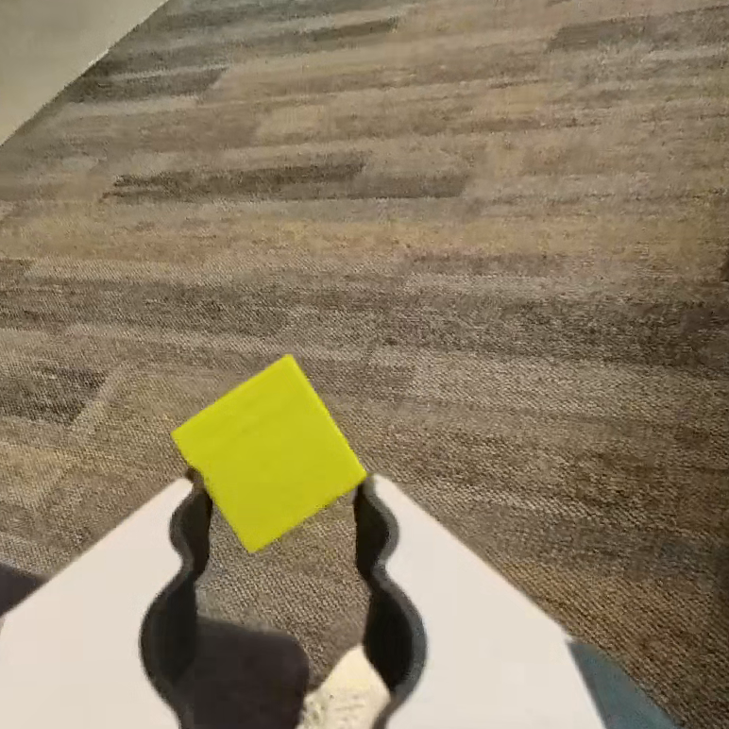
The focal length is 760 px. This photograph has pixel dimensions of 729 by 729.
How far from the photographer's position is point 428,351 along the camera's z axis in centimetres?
133.2

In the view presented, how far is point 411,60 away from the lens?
2.278 m

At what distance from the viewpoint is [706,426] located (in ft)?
3.536

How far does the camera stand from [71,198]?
2172 mm

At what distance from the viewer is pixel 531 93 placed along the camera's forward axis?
77.05 inches

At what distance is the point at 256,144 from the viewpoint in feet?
6.984

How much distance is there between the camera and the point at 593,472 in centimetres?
105.1
